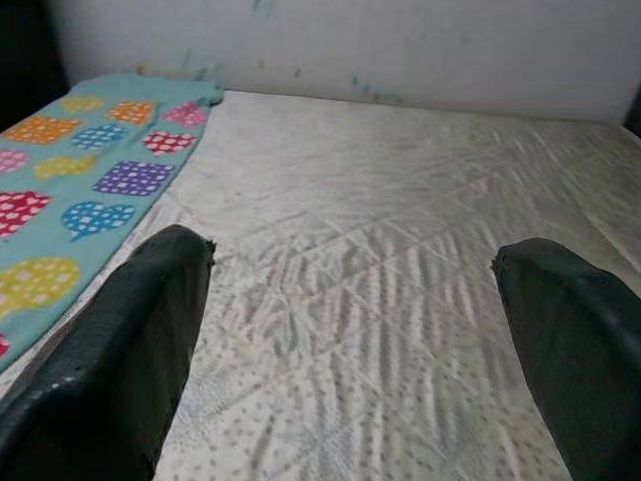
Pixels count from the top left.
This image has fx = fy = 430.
In this photo, of the point at (315, 414) and the point at (485, 348), the more distant one is the point at (485, 348).
Taking depth into account, the point at (327, 231) and the point at (315, 414) are 36.5 centimeters apart.
Relative to the camera, the point at (580, 149) sits at a depth of 116.5 centimeters.
